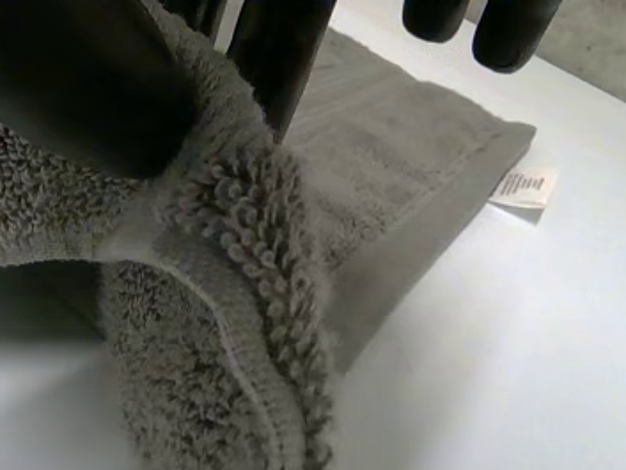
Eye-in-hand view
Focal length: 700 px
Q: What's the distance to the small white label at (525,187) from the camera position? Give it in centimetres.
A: ~43.8 centimetres
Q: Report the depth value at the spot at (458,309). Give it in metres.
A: ~0.342 metres
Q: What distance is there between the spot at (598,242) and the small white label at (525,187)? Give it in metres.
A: ~0.051 metres
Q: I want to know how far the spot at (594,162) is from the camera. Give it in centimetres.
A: ~49.5 centimetres
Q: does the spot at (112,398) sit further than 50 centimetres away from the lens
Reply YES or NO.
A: NO
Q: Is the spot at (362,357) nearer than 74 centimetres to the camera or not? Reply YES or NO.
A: YES
